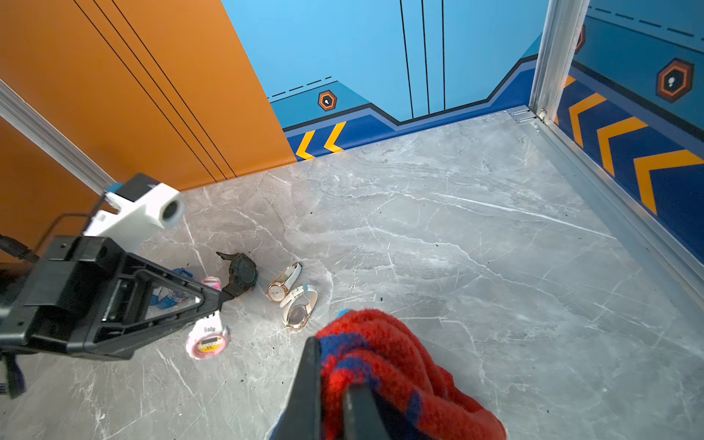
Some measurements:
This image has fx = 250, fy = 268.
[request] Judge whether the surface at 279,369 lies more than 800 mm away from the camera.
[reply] No.
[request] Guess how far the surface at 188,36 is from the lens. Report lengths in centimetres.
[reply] About 50.3 cm.
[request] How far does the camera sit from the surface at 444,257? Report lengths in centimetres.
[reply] About 35.4 cm.
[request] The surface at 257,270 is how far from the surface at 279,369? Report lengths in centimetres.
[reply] About 17.1 cm.
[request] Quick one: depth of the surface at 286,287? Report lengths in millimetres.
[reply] About 382 mm.
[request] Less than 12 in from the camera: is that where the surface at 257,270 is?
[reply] No.
